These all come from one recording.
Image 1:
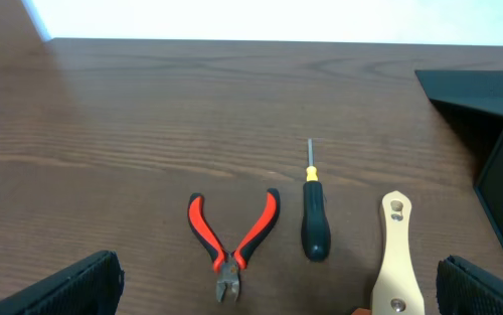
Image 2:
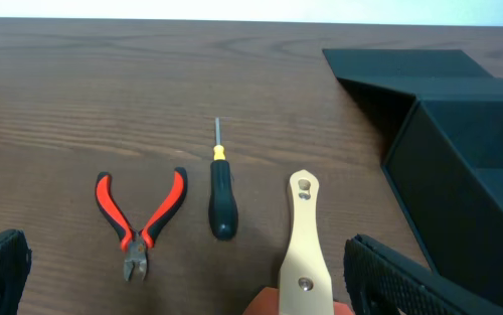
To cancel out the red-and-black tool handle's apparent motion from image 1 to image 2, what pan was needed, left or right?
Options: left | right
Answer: left
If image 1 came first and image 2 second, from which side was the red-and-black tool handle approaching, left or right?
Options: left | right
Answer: right
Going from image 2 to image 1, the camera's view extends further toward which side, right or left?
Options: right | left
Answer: left
